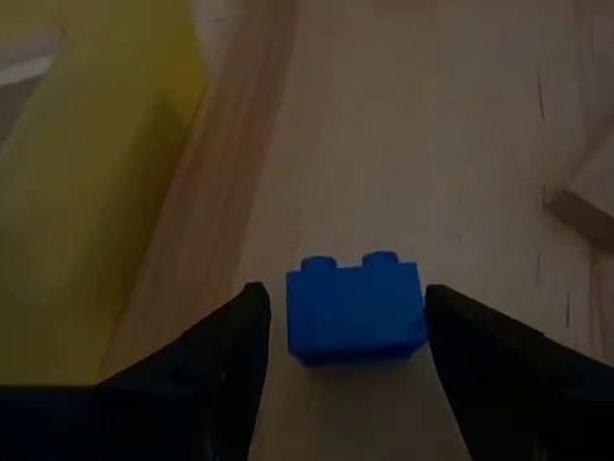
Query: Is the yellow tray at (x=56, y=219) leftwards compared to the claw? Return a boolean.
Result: True
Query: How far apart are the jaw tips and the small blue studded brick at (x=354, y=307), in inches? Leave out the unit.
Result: 0.6
